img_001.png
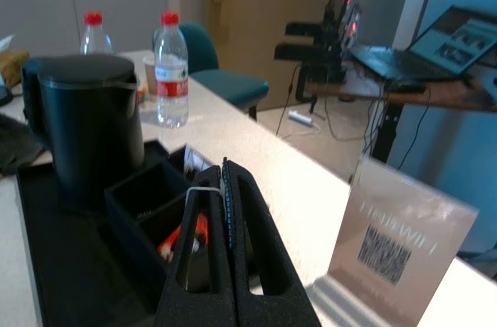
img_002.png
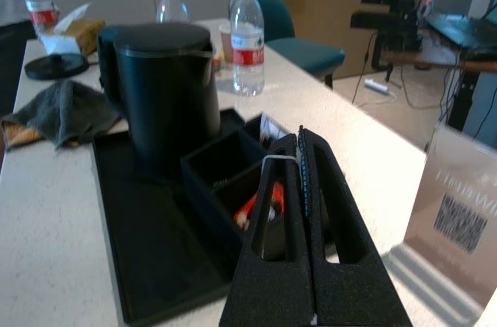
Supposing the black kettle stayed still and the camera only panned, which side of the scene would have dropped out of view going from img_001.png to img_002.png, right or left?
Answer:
right
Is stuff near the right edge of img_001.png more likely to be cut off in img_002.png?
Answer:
yes
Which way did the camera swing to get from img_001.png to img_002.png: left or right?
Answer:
left
